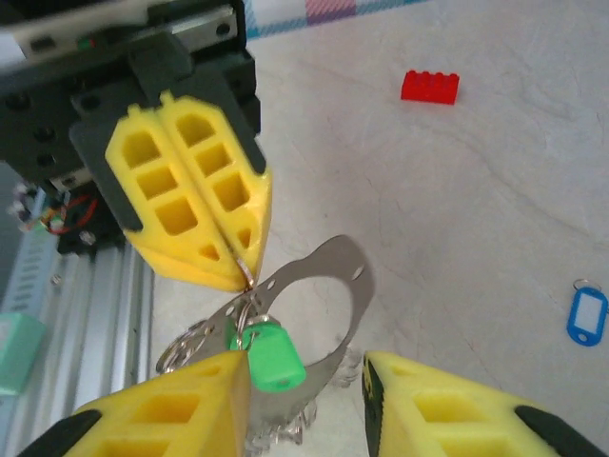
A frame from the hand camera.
**For my lab report, what is the width of the red block?**
0.031 meters.

**How much does the red block measure along its longest side?**
0.062 meters.

**In this picture, how far from the camera is the red block?**
0.439 meters.

